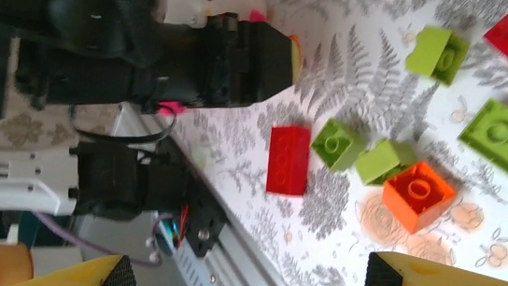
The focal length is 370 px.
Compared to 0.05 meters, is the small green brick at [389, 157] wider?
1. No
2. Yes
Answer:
1. No
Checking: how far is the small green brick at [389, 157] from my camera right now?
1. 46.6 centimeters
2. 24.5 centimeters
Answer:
2. 24.5 centimeters
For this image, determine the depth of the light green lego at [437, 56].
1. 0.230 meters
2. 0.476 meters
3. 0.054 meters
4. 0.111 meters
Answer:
1. 0.230 meters
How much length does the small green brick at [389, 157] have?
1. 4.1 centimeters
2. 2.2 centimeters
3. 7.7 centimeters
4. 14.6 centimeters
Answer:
1. 4.1 centimeters
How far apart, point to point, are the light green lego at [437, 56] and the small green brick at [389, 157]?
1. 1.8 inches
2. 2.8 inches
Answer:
2. 2.8 inches
